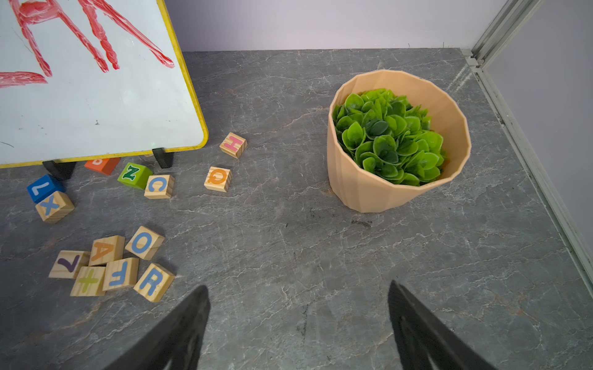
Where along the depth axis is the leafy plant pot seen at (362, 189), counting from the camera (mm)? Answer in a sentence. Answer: Seen from the camera, the leafy plant pot seen at (362, 189) lies at a depth of 207 millimetres.
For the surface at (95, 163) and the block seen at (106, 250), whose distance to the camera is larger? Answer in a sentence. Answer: Ranking the surface at (95, 163) and the block seen at (106, 250) by depth, the farther comes out as the surface at (95, 163).
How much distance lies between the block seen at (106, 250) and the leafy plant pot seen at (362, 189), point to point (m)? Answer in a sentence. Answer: The distance separating the block seen at (106, 250) and the leafy plant pot seen at (362, 189) is roughly 0.316 metres.
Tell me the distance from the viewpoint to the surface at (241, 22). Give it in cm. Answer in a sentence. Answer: From where the picture was taken, the surface at (241, 22) is about 40.1 centimetres away.
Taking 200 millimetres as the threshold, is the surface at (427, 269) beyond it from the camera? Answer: yes
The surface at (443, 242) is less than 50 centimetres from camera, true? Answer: yes
